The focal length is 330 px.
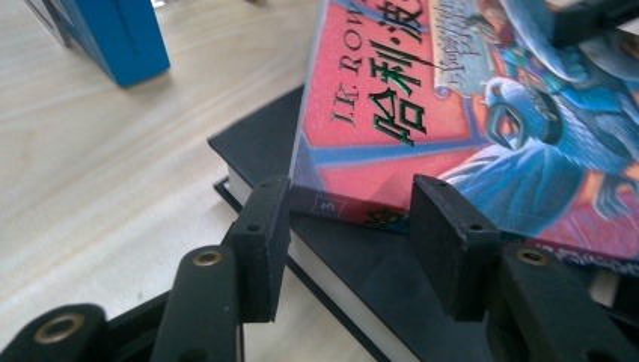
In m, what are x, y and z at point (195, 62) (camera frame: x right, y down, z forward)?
(-0.073, -0.069, 0.190)

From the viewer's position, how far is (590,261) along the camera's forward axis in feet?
0.352

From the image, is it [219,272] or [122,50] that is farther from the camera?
[122,50]

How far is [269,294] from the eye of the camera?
0.229ft

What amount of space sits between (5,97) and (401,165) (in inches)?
7.29

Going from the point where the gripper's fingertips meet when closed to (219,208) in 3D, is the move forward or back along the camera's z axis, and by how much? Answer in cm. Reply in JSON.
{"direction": "forward", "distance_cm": 3.8}

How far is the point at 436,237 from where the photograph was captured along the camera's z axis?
7.9cm

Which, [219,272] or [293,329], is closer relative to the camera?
[219,272]

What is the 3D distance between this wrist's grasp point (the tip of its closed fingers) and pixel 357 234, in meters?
0.012

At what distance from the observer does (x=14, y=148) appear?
14.3 centimetres

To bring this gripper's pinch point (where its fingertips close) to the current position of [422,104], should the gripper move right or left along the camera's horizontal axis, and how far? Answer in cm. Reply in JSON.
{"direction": "right", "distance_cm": 2.9}

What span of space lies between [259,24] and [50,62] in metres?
0.120

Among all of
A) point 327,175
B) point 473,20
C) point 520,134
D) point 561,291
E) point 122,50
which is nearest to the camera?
point 561,291

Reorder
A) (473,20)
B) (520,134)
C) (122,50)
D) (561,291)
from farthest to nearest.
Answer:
(473,20)
(122,50)
(520,134)
(561,291)

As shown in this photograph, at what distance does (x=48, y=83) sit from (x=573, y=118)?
0.254 metres

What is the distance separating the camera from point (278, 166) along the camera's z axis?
0.125m

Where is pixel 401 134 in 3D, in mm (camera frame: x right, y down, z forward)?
(28, -16, 110)

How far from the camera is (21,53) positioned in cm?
16.7

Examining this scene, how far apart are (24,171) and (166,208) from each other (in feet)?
0.201

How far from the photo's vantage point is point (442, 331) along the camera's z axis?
0.351 feet

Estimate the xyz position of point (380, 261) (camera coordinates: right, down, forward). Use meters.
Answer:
(0.021, 0.028, 0.115)

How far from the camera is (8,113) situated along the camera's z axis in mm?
150

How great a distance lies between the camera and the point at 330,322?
0.447 feet

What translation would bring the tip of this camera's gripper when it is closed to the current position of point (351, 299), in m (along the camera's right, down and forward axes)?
(0.002, 0.035, 0.003)

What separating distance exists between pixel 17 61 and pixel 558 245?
9.85 inches

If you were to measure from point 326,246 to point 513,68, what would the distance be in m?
0.129
